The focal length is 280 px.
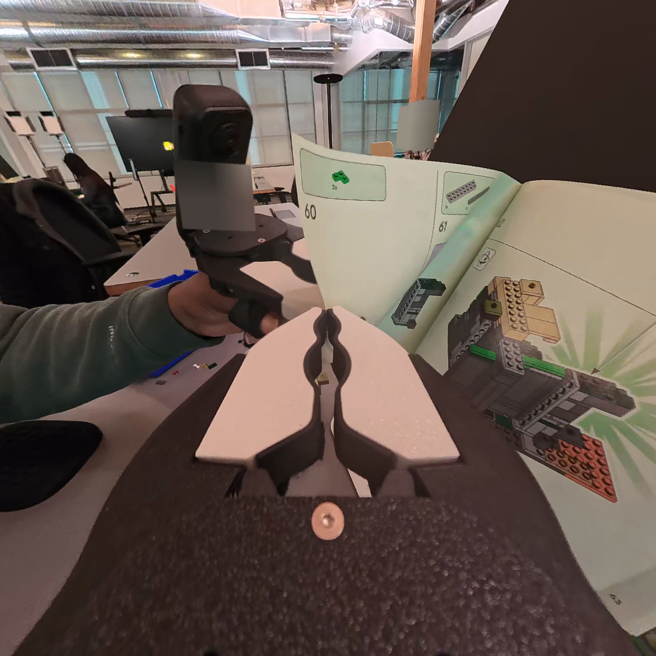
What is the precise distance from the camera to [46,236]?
43.76 inches

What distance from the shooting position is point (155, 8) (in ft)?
12.79

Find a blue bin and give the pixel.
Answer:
(177, 278)

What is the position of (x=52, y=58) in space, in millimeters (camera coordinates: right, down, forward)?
(-4746, -4634, 4740)

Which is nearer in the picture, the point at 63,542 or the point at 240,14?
the point at 63,542

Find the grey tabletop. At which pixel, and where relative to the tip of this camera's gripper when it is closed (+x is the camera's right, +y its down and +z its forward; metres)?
(71, 525), offset (-0.308, 0.245, 0.186)

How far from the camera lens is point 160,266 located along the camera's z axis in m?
0.93

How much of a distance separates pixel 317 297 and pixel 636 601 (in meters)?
0.21

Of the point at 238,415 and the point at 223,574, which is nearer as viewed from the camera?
the point at 223,574

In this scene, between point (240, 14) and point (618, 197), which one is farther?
point (240, 14)

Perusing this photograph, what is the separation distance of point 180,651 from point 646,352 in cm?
19.6

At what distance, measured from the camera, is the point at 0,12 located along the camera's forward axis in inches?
142.47

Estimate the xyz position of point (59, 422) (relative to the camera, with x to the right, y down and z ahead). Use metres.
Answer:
(-0.427, 0.150, 0.438)

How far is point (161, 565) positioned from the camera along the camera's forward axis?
0.04 meters

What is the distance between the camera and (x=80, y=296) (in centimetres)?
120.3

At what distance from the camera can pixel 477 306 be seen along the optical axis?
0.20m

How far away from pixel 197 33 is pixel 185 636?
274.73 inches

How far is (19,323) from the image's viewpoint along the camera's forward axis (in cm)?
30.3

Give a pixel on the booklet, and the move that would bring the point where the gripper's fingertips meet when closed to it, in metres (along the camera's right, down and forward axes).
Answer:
(532, 284), offset (0.129, -0.019, 0.029)

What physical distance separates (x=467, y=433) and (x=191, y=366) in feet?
1.96
